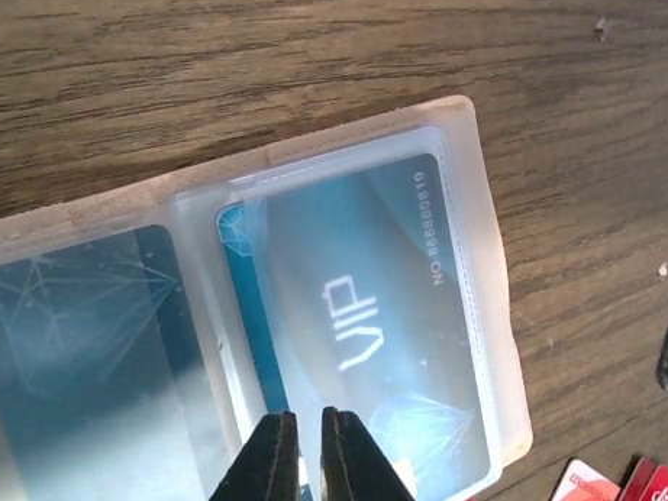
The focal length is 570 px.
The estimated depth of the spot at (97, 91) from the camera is 0.107 meters.
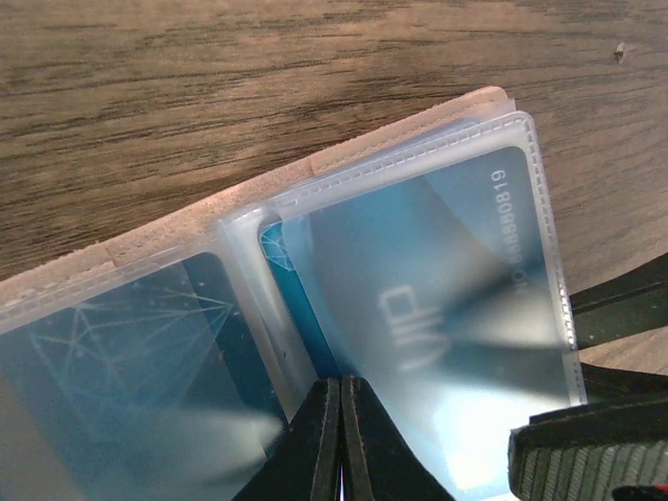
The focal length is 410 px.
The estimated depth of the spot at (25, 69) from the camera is 0.067 meters.
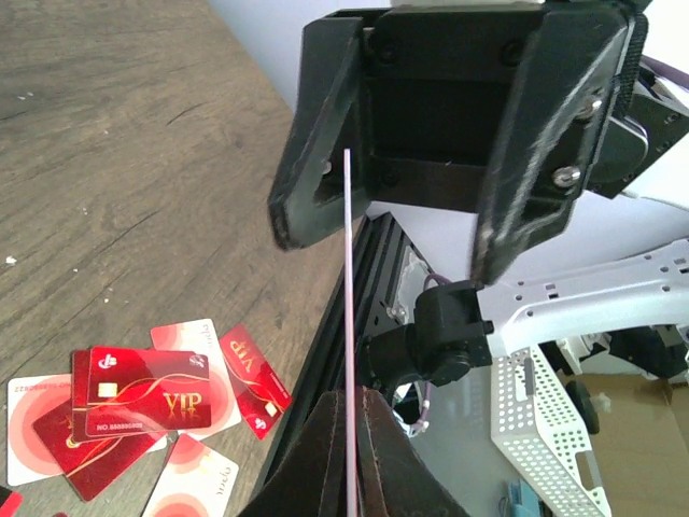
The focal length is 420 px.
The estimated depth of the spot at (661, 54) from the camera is 0.519 meters.
